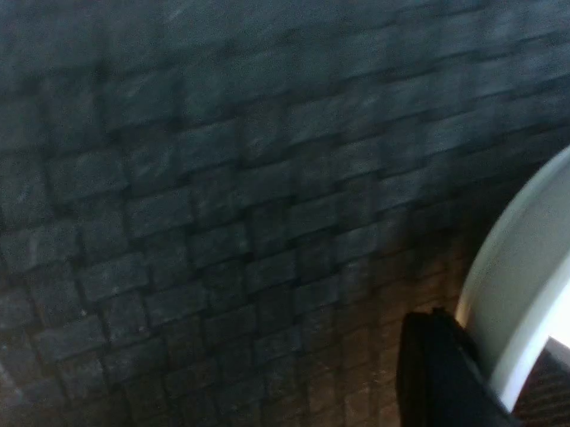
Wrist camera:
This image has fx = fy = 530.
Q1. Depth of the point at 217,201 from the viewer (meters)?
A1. About 0.098 meters.

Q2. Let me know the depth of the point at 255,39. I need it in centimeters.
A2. About 8.7 centimeters.

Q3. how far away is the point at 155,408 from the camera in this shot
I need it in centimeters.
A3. About 11.3 centimeters.

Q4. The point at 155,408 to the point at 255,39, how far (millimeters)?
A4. About 78 millimeters.

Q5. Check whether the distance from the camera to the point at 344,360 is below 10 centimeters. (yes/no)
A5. No.

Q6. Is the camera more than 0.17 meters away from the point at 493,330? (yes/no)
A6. No.

